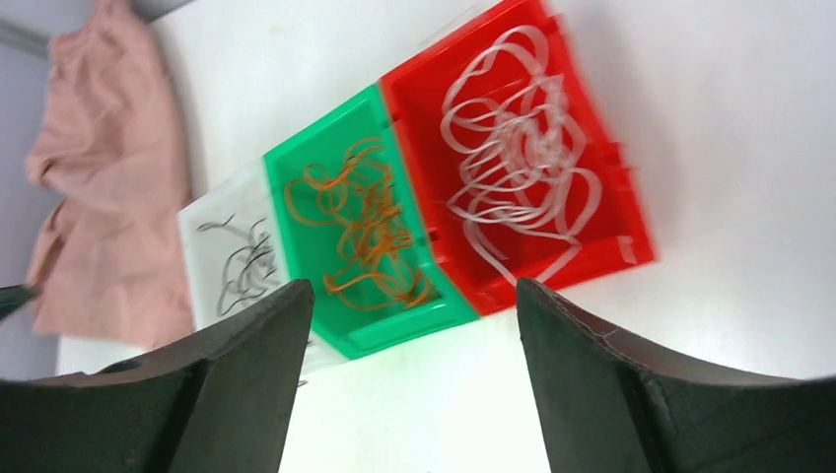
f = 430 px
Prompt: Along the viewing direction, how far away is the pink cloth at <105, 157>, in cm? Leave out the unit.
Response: 58.2

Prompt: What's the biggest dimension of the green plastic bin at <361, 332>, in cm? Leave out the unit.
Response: 18.1

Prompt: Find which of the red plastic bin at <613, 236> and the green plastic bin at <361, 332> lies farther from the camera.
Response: green plastic bin

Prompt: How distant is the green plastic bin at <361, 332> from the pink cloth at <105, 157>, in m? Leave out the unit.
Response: 0.496

